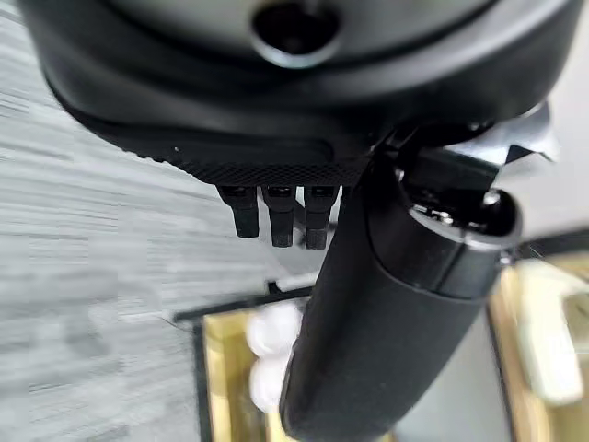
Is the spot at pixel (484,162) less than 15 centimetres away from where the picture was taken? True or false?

True.

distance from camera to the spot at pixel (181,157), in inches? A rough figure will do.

3 inches or so.

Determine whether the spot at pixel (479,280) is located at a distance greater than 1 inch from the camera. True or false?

True.

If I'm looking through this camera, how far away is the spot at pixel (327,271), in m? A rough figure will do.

Approximately 0.08 metres.

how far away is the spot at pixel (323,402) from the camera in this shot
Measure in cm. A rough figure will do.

Roughly 10 centimetres.

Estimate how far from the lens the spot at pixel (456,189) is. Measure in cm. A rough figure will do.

I'd say 7 centimetres.

